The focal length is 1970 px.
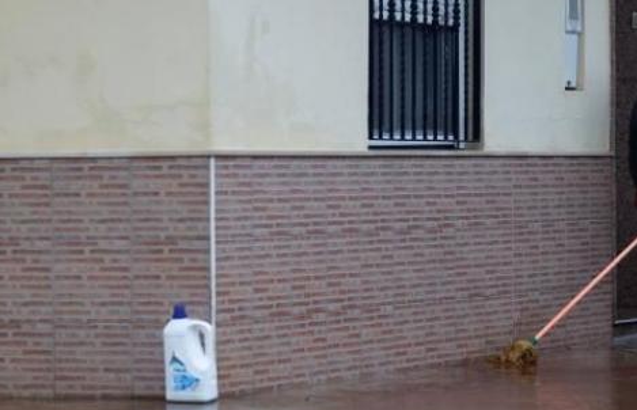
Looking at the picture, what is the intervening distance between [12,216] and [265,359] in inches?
71.2

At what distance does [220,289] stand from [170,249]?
0.39 m

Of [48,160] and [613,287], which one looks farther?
[613,287]

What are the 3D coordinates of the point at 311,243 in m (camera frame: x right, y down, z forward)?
(-0.04, 0.25, 12.68)

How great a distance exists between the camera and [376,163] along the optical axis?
13144mm

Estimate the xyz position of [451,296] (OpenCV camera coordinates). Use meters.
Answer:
(0.94, 0.65, 13.90)

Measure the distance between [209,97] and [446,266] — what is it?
271 centimetres

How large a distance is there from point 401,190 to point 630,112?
3.87 m

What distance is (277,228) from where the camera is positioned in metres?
12.4

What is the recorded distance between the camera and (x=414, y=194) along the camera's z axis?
532 inches

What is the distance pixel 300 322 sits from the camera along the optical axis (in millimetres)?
12621

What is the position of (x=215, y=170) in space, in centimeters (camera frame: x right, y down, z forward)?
(-62, -21, 1192)

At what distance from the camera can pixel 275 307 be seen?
1240cm

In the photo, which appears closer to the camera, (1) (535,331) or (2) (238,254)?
(2) (238,254)

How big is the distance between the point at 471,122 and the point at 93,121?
3.23m

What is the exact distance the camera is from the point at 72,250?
39.9 ft

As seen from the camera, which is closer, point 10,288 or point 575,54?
point 10,288

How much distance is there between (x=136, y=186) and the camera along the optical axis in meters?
12.0

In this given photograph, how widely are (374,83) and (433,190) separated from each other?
91 centimetres

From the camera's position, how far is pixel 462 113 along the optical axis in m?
14.2

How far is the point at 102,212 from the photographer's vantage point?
12121 millimetres
